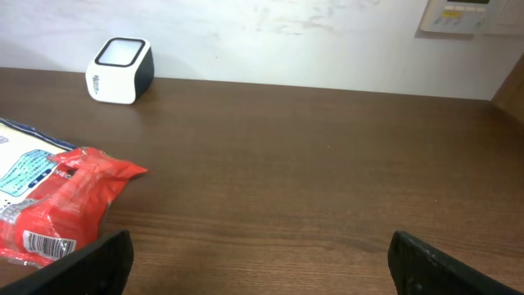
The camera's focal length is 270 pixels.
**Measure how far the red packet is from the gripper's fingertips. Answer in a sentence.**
It's 0.223 meters.

